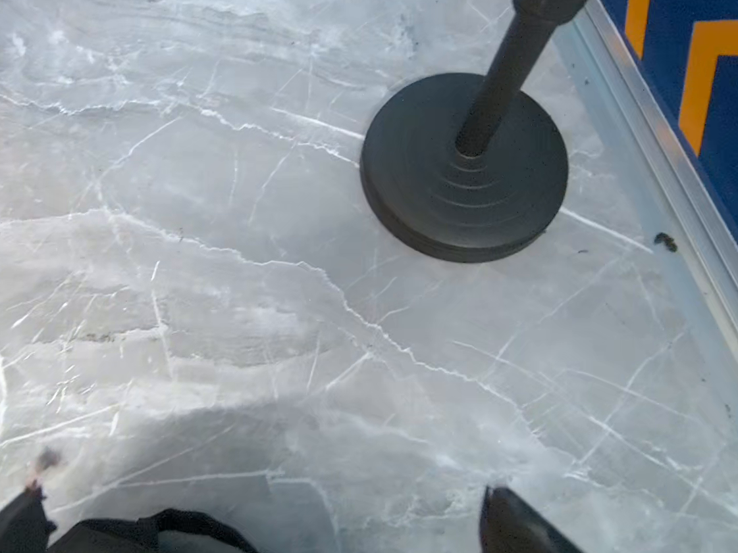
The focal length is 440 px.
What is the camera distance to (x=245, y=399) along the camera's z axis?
230 millimetres

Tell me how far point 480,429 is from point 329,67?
0.757 ft

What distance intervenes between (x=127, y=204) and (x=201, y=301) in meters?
0.082

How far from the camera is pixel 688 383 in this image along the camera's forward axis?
265 mm

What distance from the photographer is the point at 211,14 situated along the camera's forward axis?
312 millimetres

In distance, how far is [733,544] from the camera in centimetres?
24.3

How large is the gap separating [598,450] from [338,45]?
271 millimetres

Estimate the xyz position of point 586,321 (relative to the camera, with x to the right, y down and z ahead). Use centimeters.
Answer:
(10.9, 2.1, 26.8)

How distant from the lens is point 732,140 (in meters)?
0.341

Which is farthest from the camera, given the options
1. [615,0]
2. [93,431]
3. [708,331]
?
[615,0]

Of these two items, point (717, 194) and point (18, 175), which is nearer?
point (18, 175)

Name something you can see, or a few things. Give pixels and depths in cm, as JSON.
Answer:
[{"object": "round-based stand", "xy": [463, 171], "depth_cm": 26.6}]

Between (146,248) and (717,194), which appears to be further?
(717,194)

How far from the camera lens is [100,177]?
0.853ft

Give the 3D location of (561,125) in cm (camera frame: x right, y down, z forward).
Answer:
(11.3, -8.7, 30.7)

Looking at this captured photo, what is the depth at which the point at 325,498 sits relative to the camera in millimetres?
222

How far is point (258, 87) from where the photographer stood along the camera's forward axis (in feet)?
0.968

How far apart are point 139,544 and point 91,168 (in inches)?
8.68
